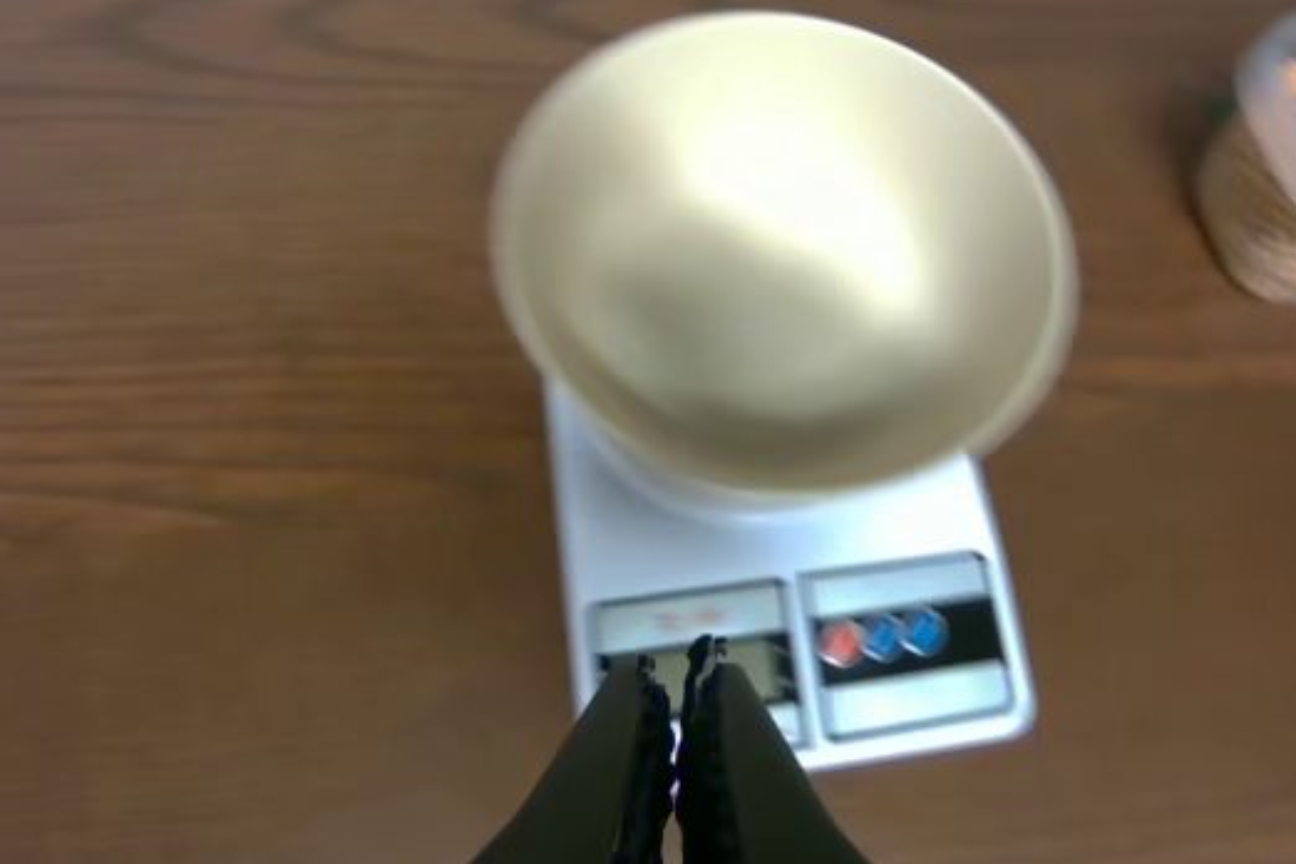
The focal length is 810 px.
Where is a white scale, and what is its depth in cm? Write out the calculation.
Pixel: (850, 587)
Endpoints: (562, 558), (1022, 635)
Apparent size = √((1022 - 562)² + (635 - 558)²) = 466 px
Physical size ≈ 16.0 cm
Distance = focal length · physical size / apparent size = 810 · 16.0 / 466 = 27.8 cm
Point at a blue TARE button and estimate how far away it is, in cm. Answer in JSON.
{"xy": [927, 636], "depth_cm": 27.4}
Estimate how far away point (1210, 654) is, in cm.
29.6
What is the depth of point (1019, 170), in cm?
25.0
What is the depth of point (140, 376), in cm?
31.0
